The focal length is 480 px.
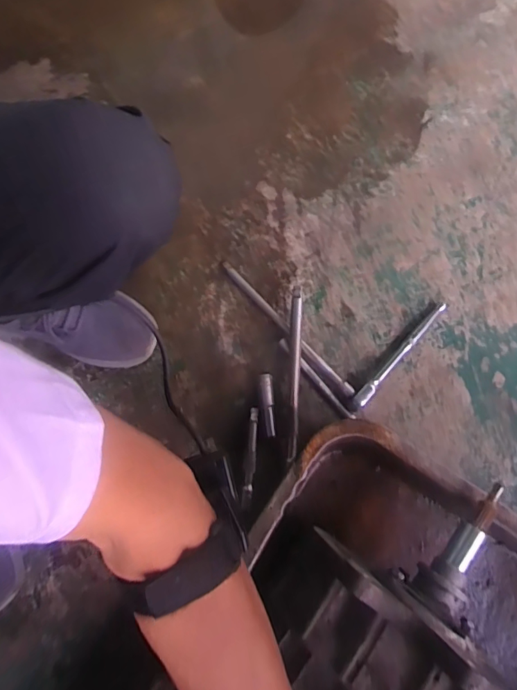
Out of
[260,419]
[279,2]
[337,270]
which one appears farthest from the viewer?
[279,2]

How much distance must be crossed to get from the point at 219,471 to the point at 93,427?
13.1 cm

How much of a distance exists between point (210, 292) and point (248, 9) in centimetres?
51.6

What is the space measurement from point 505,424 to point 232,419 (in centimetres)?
35.3

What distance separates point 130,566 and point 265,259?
49.0cm

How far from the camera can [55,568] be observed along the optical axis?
59.7cm

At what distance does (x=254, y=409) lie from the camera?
62.6 cm

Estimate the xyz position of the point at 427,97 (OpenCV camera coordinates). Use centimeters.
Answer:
(26.3, -38.5, 73.3)

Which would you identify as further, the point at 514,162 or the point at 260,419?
the point at 514,162

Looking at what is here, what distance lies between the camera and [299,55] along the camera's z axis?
77.2 centimetres

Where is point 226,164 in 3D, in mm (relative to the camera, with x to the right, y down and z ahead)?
(-49, -274, 713)

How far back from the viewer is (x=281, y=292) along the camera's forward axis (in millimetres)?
666

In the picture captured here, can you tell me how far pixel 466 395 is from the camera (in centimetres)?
63.0

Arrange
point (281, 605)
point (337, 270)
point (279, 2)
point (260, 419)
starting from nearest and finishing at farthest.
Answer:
point (281, 605) < point (260, 419) < point (337, 270) < point (279, 2)

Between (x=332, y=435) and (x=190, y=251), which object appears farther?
(x=190, y=251)

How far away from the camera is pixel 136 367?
25.72 inches

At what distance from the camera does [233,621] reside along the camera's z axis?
28.4 centimetres

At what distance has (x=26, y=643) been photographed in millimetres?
578

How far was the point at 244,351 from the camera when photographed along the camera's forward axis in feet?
2.139

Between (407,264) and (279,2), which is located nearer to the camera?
(407,264)

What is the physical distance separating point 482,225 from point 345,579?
522mm

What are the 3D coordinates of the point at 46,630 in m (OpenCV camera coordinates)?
(-0.254, 0.340, 0.582)

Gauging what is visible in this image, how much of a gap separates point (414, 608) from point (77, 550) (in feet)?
1.317
